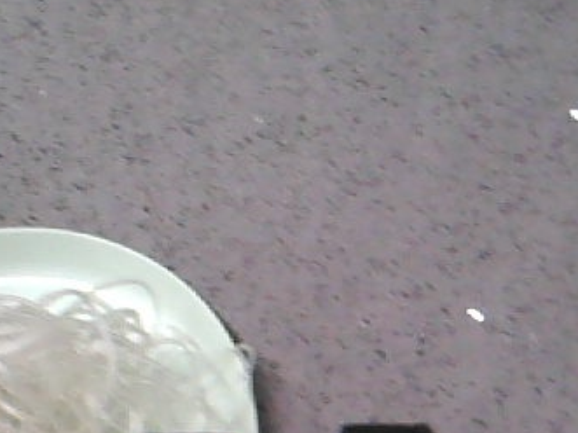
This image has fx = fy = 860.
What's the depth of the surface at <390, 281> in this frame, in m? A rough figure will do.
0.34 m

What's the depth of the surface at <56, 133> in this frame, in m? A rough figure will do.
0.38 m

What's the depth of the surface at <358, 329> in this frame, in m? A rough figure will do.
0.33 m

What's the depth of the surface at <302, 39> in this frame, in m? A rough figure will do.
0.42 m

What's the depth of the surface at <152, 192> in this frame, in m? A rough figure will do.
0.36 m

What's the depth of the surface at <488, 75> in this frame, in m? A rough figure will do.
0.41 m

